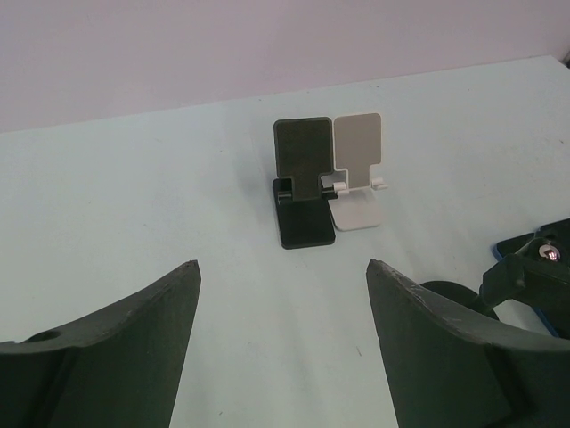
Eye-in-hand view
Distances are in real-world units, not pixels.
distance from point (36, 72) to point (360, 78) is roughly 21 inches
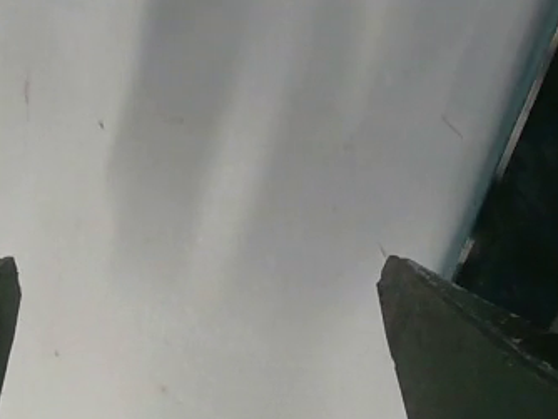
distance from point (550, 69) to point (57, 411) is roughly 8 inches
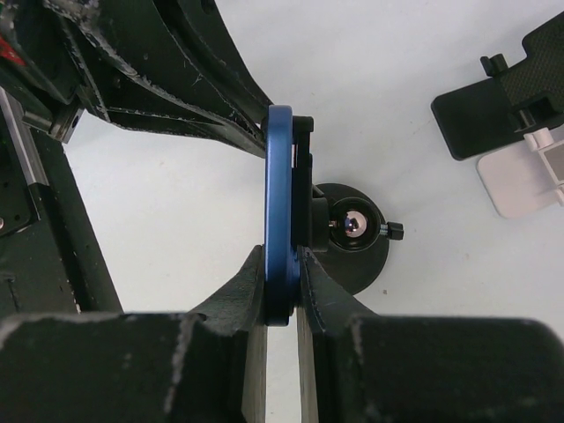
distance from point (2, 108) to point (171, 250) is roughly 10 inches
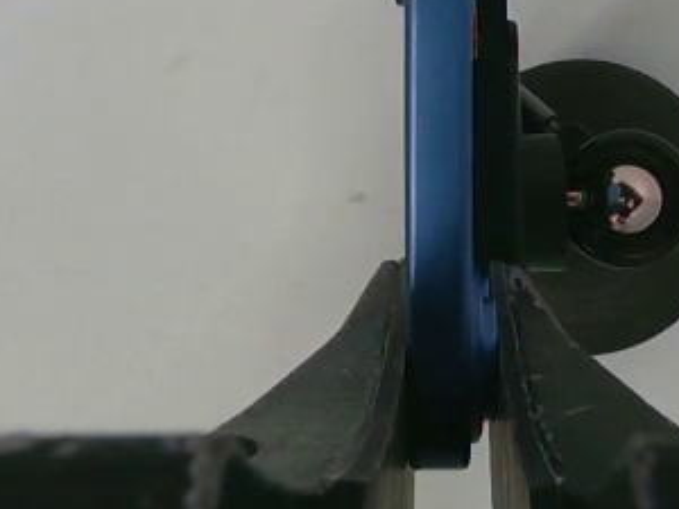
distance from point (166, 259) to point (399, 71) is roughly 5 inches
